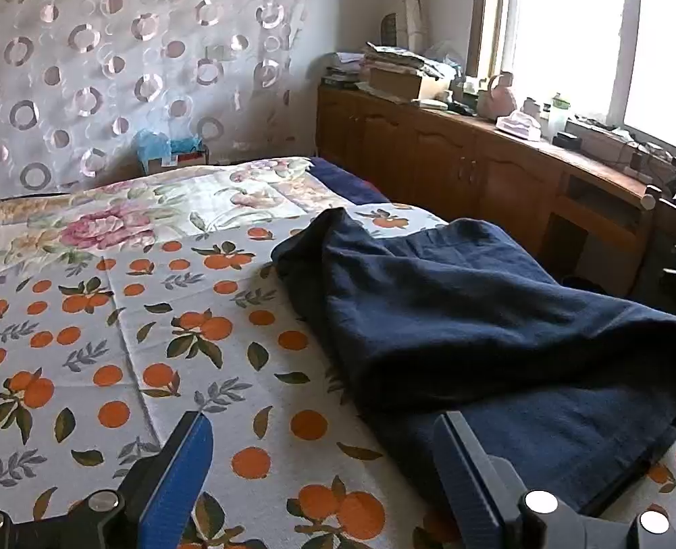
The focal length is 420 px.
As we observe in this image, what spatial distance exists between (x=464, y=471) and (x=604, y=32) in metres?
1.988

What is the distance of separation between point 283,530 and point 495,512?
13.0 centimetres

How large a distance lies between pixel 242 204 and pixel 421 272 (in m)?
0.933

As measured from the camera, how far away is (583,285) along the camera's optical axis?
1.432 m

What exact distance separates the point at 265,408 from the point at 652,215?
1.109 meters

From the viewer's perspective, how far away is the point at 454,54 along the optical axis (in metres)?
1.844

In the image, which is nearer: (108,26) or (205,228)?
(205,228)

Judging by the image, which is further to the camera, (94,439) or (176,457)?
(94,439)

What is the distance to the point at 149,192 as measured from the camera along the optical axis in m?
1.184

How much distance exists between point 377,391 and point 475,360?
2.37 inches

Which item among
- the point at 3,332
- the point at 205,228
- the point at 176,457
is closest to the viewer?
the point at 176,457

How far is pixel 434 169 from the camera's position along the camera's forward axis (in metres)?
1.683

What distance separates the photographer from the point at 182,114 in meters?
1.823

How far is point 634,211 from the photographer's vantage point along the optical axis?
1084mm

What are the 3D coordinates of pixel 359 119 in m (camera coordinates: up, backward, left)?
(0.765, -1.967, -0.110)

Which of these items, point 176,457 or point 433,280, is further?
point 433,280

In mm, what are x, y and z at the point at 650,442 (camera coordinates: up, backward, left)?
(-93, -182, -188)

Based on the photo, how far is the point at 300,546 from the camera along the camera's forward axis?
0.156 metres

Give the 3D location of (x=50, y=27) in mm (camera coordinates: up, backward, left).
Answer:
(1119, -1250, 1205)

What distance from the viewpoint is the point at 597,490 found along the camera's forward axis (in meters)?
0.167

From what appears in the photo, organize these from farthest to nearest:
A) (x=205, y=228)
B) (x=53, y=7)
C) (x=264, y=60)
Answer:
1. (x=264, y=60)
2. (x=53, y=7)
3. (x=205, y=228)

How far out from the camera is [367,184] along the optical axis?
55.20 inches

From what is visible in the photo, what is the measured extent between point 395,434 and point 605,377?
142 mm
